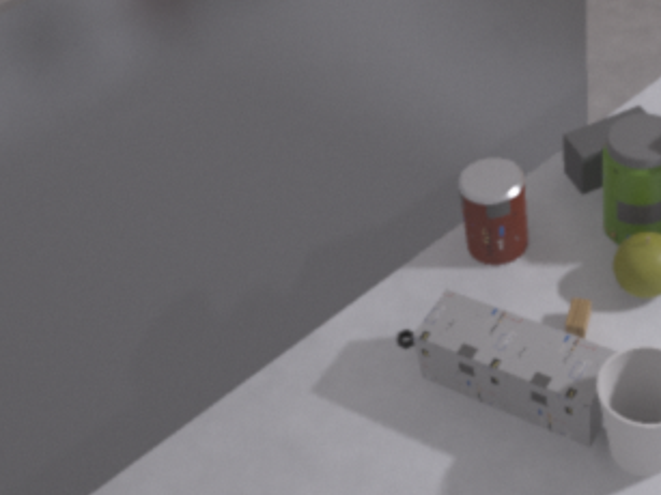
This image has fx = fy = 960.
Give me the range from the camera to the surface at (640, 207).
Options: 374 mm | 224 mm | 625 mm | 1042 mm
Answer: 1042 mm
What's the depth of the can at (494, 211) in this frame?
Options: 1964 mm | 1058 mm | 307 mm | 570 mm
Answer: 1058 mm
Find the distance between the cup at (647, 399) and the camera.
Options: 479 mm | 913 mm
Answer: 913 mm
